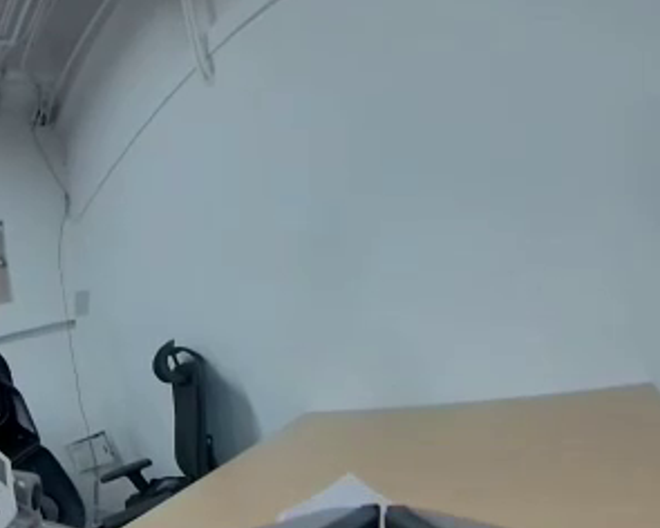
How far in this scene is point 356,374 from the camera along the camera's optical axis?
944 millimetres

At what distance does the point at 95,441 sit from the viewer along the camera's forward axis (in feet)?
6.420

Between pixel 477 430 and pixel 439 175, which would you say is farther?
pixel 439 175

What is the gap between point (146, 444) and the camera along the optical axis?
1806mm

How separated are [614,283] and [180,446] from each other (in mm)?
1568

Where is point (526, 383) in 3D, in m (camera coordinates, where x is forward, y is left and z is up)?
(0.682, -0.468, -0.274)

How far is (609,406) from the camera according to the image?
1.649 ft

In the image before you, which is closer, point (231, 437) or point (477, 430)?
point (477, 430)

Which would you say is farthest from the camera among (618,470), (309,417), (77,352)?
(77,352)

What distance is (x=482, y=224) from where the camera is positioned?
2.444 feet

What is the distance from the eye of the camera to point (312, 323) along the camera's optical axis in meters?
1.026

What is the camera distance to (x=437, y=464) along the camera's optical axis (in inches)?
20.63

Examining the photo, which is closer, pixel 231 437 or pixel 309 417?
pixel 309 417

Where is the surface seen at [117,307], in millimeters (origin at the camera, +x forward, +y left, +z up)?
(1790, 1200, -201)

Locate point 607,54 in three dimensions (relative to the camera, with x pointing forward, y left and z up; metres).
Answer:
(0.571, -0.583, 0.507)

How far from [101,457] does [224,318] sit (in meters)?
1.755

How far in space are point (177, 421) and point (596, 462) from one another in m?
1.422

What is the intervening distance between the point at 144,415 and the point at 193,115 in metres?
1.593

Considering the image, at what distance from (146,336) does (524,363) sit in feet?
5.505

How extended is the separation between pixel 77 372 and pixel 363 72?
2.928m

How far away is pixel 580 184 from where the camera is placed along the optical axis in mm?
620

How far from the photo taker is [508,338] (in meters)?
0.708

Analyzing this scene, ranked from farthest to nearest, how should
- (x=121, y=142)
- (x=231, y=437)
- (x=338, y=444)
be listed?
(x=121, y=142)
(x=231, y=437)
(x=338, y=444)
